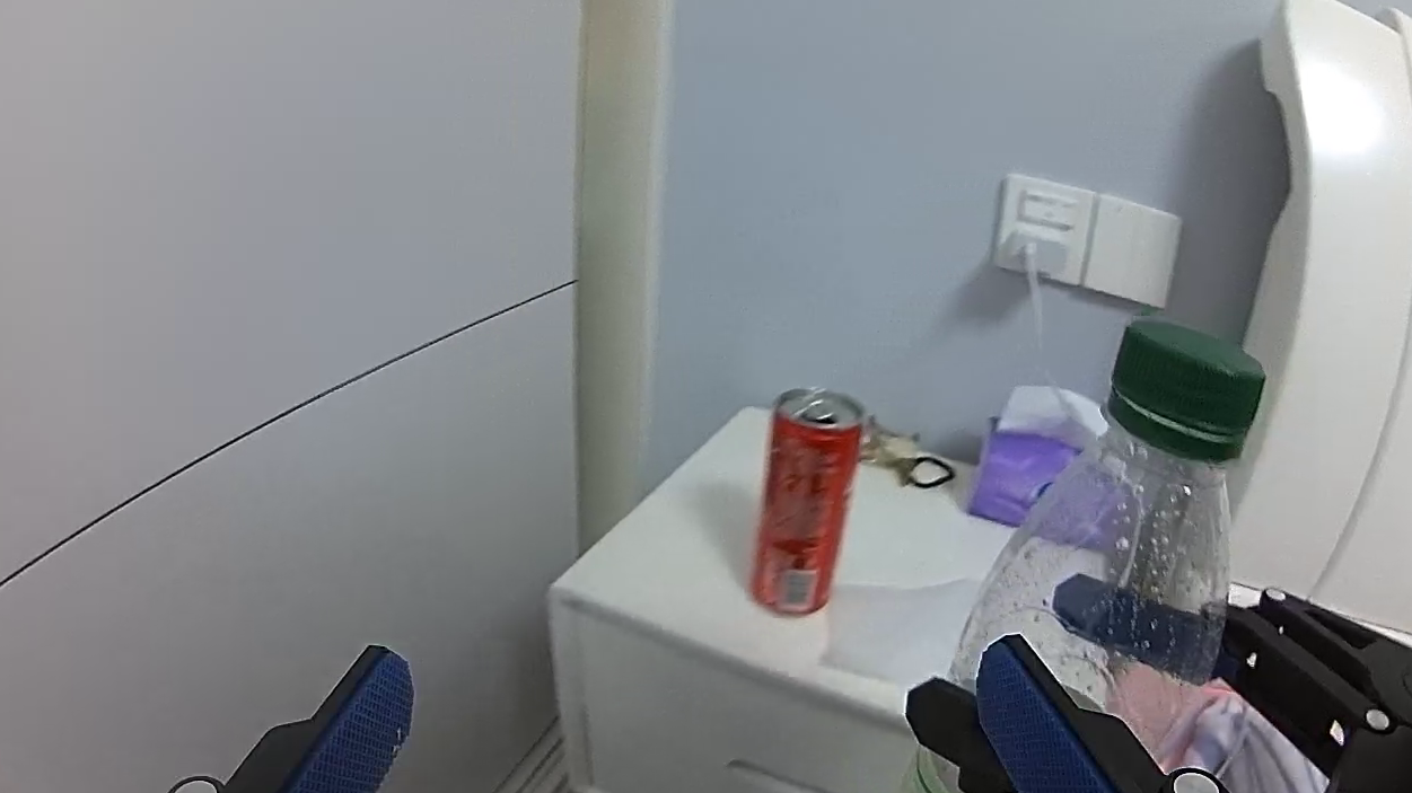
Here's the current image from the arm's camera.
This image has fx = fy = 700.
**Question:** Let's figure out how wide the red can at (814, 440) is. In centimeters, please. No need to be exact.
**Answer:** 5cm.

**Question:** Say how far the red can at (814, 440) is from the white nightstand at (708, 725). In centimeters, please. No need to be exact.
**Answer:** 23cm.

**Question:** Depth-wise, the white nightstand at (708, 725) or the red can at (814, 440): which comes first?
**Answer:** The red can.

